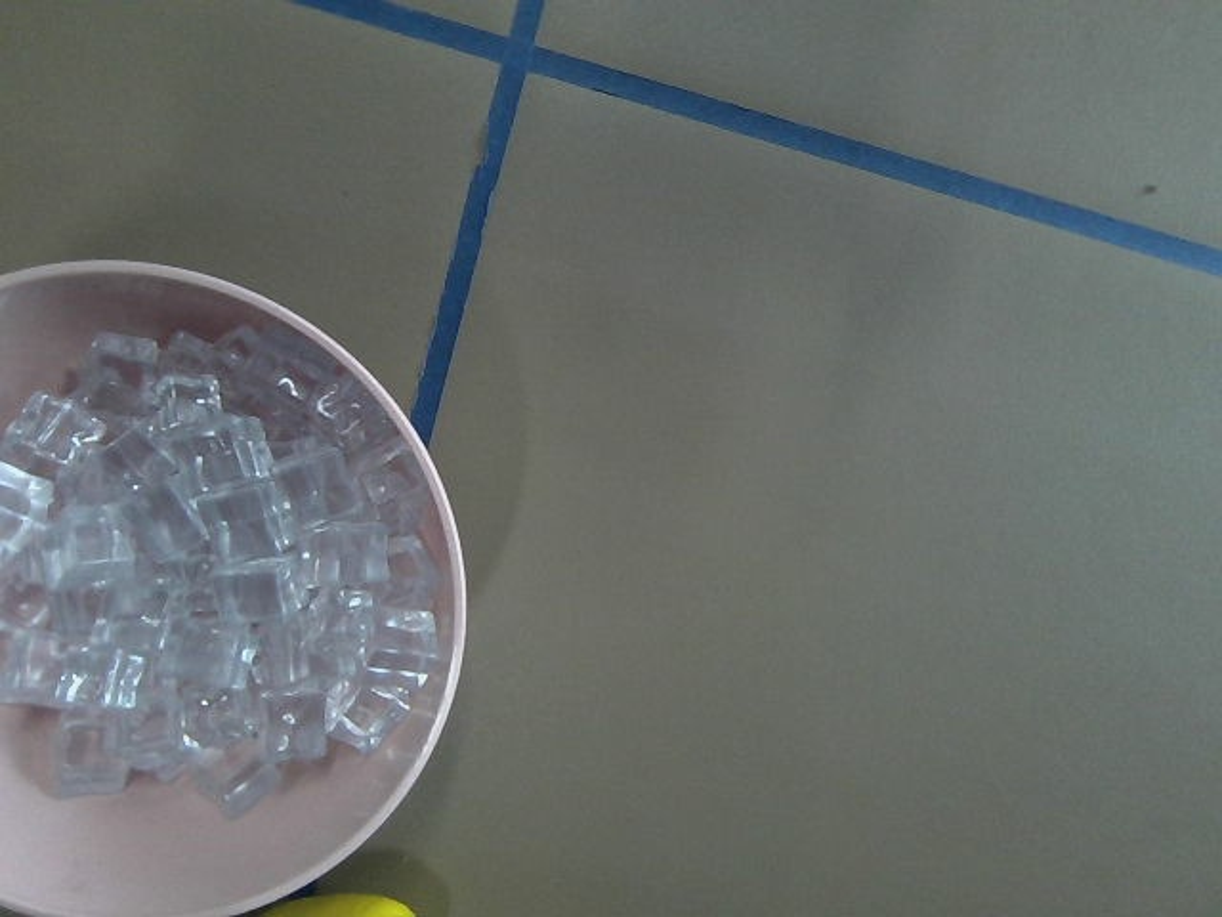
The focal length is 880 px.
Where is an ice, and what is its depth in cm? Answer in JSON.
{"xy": [90, 768], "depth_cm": 30.8}
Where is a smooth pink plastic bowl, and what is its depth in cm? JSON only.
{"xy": [155, 851], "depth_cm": 30.0}
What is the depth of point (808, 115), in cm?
35.2
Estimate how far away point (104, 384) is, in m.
0.301
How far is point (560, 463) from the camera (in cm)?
36.0
